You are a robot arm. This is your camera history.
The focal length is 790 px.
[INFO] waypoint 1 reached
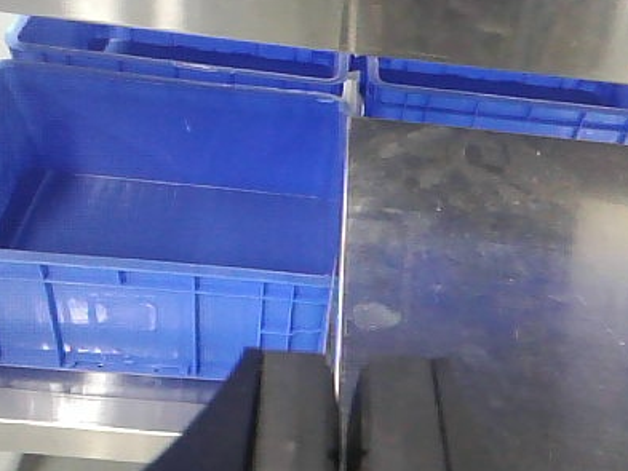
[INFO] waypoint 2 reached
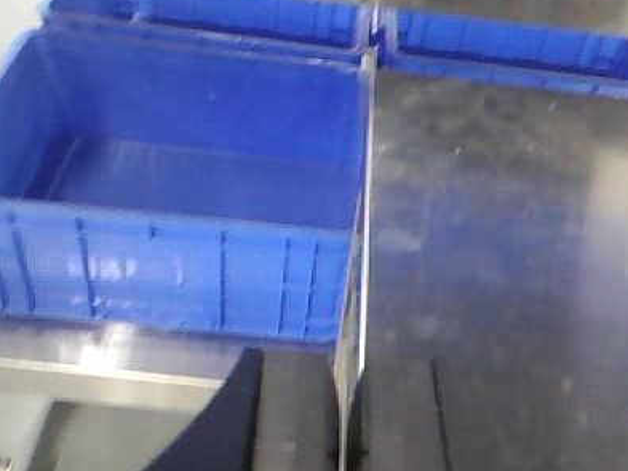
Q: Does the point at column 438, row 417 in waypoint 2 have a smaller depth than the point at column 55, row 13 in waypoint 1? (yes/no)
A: yes
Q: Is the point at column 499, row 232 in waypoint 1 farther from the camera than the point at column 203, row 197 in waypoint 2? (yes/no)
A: no
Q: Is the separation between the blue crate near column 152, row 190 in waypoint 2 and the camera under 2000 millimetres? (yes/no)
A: yes
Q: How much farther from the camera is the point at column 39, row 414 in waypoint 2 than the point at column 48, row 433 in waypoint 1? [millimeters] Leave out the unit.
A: 409
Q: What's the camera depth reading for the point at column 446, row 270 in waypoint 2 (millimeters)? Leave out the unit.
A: 409
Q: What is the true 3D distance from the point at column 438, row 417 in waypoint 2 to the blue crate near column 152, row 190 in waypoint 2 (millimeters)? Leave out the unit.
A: 975
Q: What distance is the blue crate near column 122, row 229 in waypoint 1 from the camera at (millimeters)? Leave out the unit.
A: 1008
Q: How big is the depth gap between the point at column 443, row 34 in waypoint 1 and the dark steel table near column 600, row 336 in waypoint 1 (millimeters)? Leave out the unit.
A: 78
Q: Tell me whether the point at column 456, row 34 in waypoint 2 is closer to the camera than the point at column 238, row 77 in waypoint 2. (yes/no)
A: no
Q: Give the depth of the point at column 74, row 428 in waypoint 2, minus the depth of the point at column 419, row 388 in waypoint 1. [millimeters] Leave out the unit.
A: 1097
